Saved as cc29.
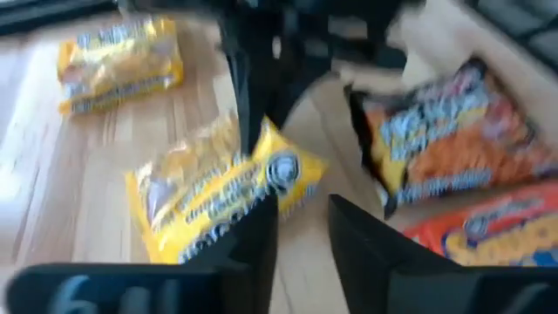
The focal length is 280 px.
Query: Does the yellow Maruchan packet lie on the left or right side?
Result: left
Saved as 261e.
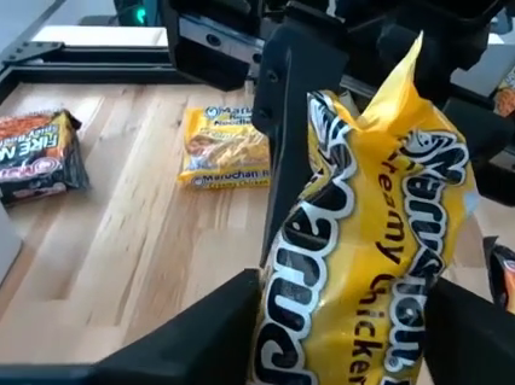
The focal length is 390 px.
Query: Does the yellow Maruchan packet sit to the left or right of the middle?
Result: right
